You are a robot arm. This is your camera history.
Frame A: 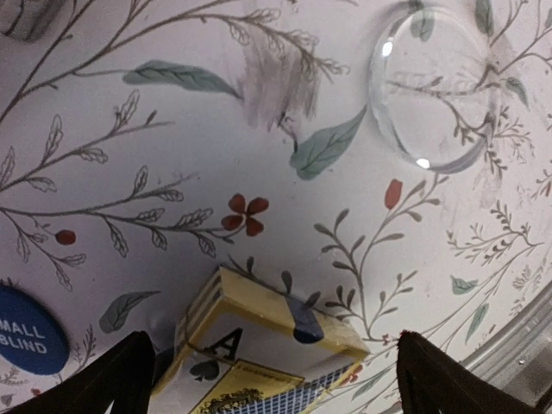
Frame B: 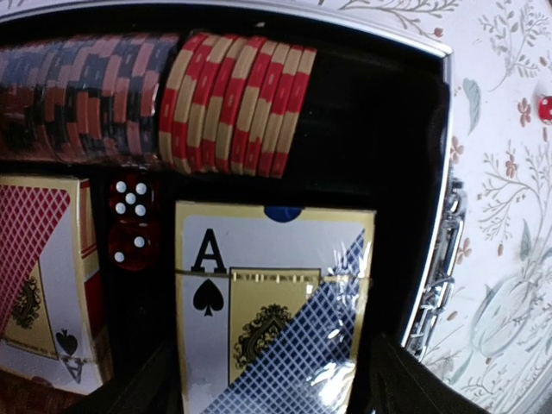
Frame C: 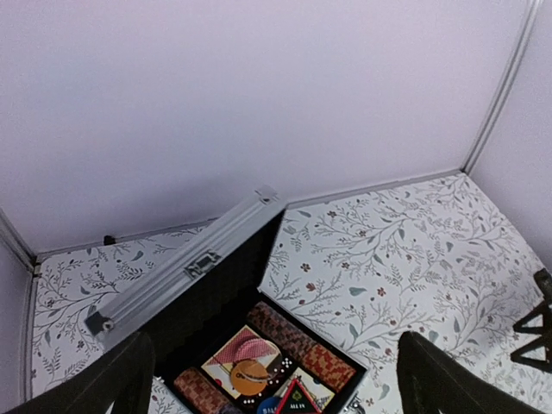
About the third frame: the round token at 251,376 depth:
33.6 centimetres
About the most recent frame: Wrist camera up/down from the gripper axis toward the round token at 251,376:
down
